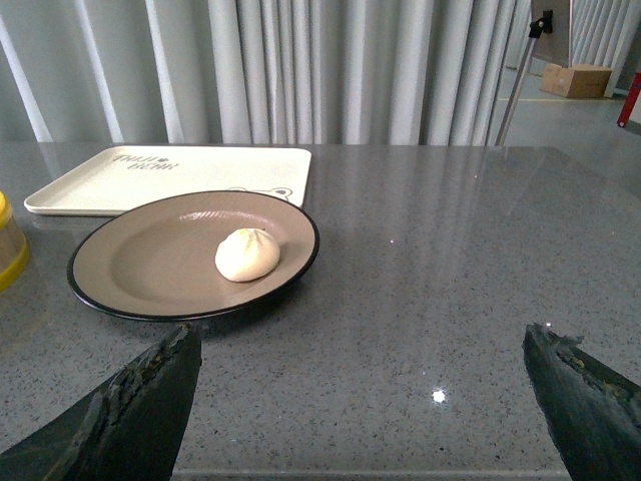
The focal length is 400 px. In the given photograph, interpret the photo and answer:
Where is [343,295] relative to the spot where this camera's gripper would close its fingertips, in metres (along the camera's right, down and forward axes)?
(0.013, 0.025, 0.279)

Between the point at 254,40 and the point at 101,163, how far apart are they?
1.131ft

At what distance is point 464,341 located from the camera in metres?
0.326

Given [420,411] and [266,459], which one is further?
[420,411]

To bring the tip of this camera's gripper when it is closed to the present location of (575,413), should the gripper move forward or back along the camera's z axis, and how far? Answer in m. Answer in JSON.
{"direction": "back", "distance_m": 0.019}

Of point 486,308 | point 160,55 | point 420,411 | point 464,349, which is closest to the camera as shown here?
point 420,411

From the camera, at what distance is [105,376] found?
29.2cm

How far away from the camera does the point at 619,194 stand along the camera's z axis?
588 mm

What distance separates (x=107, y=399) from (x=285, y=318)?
283 millimetres

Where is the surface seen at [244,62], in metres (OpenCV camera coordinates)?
(-0.140, -0.336, 0.728)

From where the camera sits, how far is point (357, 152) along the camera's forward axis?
2.435 feet

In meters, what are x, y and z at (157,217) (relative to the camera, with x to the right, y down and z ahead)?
(-0.178, -0.030, 0.434)

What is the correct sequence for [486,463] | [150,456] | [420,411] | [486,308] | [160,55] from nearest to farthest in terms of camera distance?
[150,456] → [486,463] → [420,411] → [486,308] → [160,55]

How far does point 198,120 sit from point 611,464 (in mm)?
832

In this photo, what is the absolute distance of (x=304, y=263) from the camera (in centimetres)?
33.9

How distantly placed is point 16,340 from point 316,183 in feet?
1.376

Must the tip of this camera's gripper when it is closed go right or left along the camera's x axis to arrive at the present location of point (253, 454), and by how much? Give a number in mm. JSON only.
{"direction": "left", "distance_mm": 49}

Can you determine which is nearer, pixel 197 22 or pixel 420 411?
pixel 420 411

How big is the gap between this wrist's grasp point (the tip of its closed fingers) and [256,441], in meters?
0.186

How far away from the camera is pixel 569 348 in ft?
0.285

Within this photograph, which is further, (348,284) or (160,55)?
(160,55)

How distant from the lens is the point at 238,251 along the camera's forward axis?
34.2 cm

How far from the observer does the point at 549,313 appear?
1.173ft

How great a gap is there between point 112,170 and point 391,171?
18.30 inches

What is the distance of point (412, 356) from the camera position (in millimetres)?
312

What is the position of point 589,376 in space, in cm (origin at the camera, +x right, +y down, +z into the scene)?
(5.3, 2.6, 7.8)

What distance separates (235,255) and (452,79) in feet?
1.982
